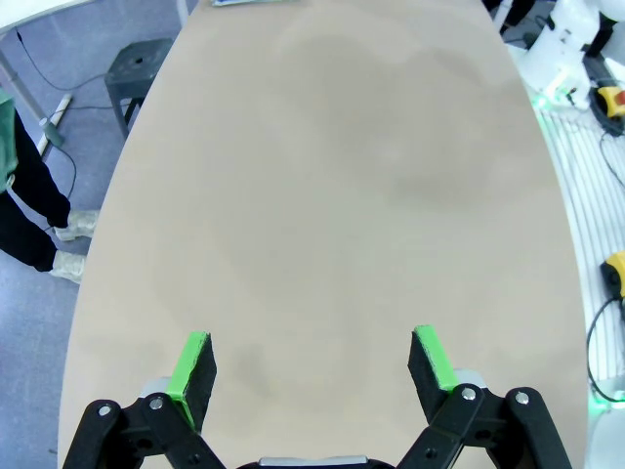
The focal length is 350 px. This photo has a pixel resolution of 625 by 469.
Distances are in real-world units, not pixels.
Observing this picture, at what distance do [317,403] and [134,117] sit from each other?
5.161 ft

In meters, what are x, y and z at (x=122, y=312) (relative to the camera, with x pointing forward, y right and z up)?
(0.328, -0.197, -0.075)

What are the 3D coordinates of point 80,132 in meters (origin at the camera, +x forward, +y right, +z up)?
(1.521, -1.211, 0.565)

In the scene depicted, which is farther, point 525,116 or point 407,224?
point 525,116

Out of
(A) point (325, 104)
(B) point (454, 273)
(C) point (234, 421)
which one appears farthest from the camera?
(A) point (325, 104)

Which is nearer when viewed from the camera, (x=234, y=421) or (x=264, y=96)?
(x=234, y=421)

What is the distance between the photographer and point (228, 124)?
424 mm

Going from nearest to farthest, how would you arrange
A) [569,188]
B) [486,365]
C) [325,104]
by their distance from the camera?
1. [486,365]
2. [325,104]
3. [569,188]

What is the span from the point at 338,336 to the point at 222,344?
11.1 cm

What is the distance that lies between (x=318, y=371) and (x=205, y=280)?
0.469 feet

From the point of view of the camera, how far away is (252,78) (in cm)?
45.9

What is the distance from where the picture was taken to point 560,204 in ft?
1.311

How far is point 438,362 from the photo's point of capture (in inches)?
4.15

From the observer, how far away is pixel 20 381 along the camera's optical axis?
1.038 m

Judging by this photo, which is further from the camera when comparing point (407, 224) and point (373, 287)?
point (407, 224)

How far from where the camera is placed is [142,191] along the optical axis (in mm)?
384

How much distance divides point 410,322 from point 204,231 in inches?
9.16

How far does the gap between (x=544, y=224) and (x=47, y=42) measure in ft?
10.351

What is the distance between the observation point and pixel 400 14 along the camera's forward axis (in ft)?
1.798

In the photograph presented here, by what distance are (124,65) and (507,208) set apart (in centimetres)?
137.8

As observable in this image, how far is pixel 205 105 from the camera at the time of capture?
0.438 metres

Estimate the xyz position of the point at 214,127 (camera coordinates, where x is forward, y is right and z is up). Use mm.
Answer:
(422, -123, 143)

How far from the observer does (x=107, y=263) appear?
34.8 centimetres
